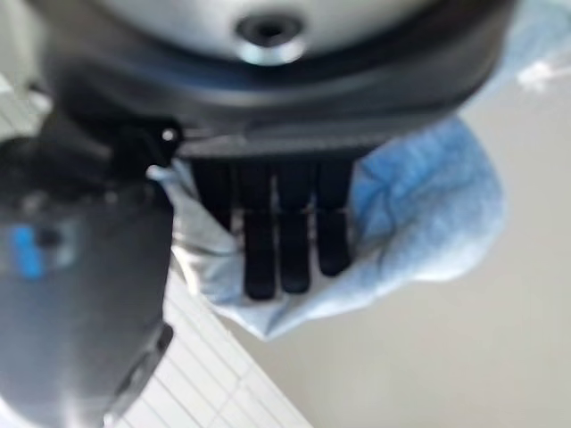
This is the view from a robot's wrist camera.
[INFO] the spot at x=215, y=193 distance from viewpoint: 4.3 inches
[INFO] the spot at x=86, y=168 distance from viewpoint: 2.1 inches
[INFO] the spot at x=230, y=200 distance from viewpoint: 4.5 inches
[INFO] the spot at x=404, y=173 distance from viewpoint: 4.1 inches
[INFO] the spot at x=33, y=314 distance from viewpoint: 2.1 inches
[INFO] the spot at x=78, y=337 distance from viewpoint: 2.4 inches
